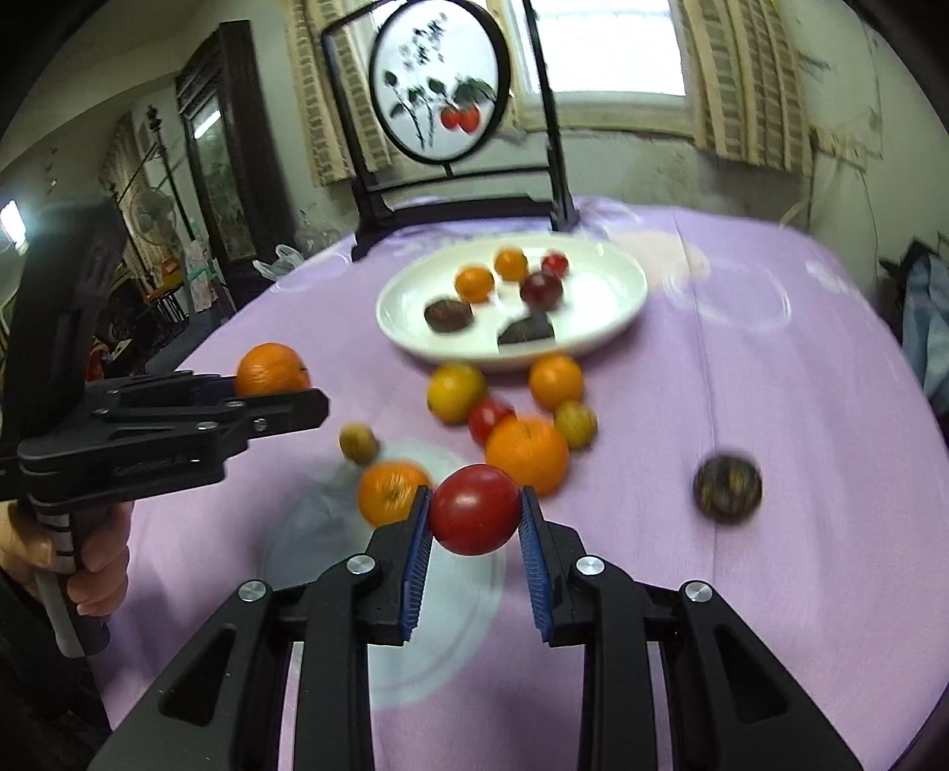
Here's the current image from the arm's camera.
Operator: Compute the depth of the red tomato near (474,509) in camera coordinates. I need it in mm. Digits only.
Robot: 106
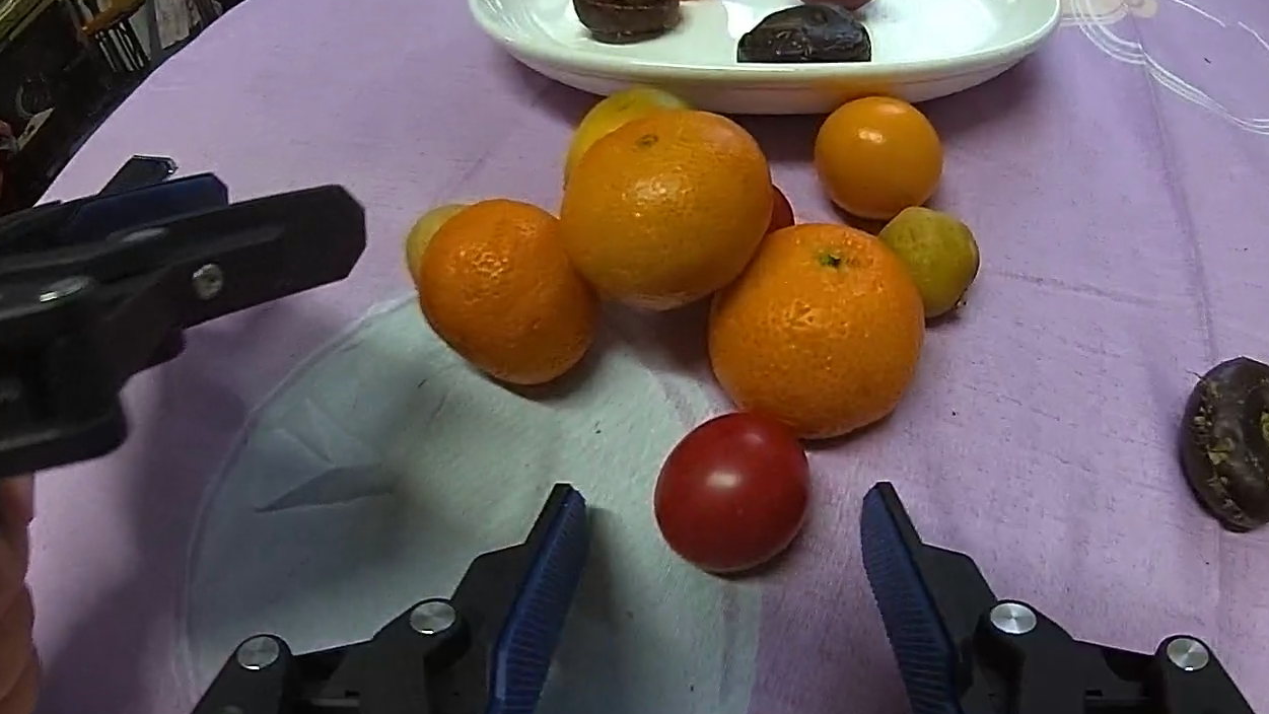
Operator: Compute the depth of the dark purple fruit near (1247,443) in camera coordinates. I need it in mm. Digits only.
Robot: 109
